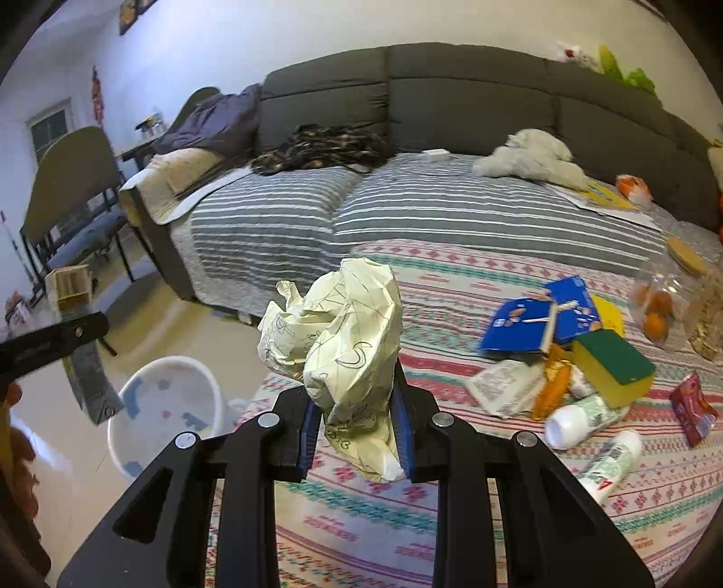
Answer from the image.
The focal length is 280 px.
What is the depth value of the point at column 447, row 258 in inches?
Answer: 14.9
At what distance from the camera does the point at column 168, row 206 appear in inches?
Answer: 26.8
Report the depth value at the point at column 223, row 424. (in inches)
Answer: 9.6
